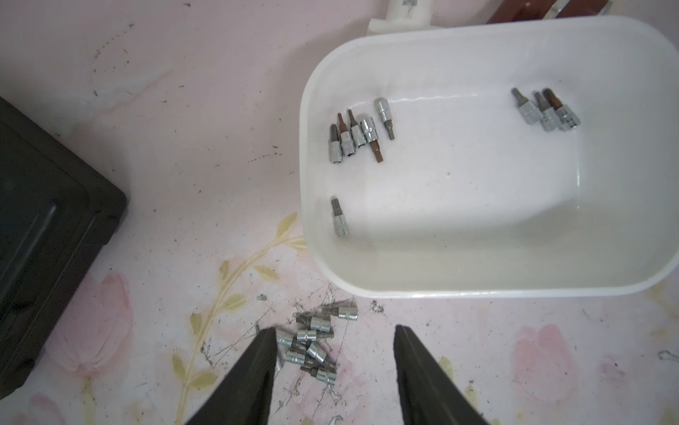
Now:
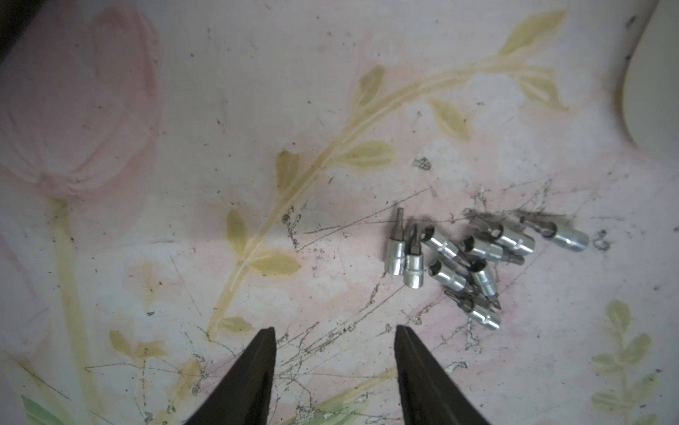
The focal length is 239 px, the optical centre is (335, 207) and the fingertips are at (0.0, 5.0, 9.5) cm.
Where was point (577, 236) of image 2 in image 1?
[350, 311]
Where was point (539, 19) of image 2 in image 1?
[287, 218]
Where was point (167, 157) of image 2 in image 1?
[138, 335]
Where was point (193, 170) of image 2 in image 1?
[151, 338]
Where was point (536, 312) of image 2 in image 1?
[365, 364]
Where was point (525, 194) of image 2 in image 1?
[321, 295]
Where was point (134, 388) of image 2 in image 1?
out of view
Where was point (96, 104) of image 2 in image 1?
[103, 319]
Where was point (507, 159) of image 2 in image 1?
[302, 281]
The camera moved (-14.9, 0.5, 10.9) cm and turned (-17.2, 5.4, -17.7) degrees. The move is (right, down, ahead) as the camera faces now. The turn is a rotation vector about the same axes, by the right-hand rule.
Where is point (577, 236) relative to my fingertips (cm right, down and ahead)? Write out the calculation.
In image 1: (350, 311)
Lens distortion: small
Without the rotation = (350, 311) rotated by (17.2, -5.4, 17.7) degrees = (308, 231)
Parallax in x = 308 - 577 = -269 px
Pixels from centre = 308 - 335 = -27 px
Depth = (focal length · move right - pixels from centre · move ahead) / parallax = (239 · (-14.9) - (-27) · 10.9) / (-269) = (-3561.1 - (-294.3)) / (-269) = -3266.8 / (-269) = 12.1 cm
Right of the camera = (x - centre x) · depth / focal length = (577 - 335) · 12.1 / 239 = 12.3 cm
Down from the camera = (y - centre y) · depth / focal length = (236 - 207) · 12.1 / 239 = 1.5 cm
Offset = (right, down, depth) - fingertips = (12.3, 1.5, 12.1) - (0.0, 5.0, 9.5) = (12.3, -3.5, 2.6) cm
Would the fingertips close on that exact spot? no
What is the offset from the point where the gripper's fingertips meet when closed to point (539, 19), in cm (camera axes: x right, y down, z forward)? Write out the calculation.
In image 1: (287, 218)
Lens distortion: small
Without the rotation = (287, 218) rotated by (17.2, -5.4, 17.7) degrees = (271, 125)
Parallax in x = 271 - 539 = -268 px
Pixels from centre = 271 - 335 = -64 px
Depth = (focal length · move right - pixels from centre · move ahead) / parallax = (239 · (-14.9) - (-64) · 10.9) / (-268) = (-3561.1 - (-697.6)) / (-268) = -2863.5 / (-268) = 10.7 cm
Right of the camera ≈ 9.2 cm
Down from the camera ≈ -7.9 cm
Offset = (right, down, depth) - fingertips = (9.2, -7.9, 10.7) - (0.0, 5.0, 9.5) = (9.2, -12.9, 1.2) cm
Would the fingertips close on that exact spot? no
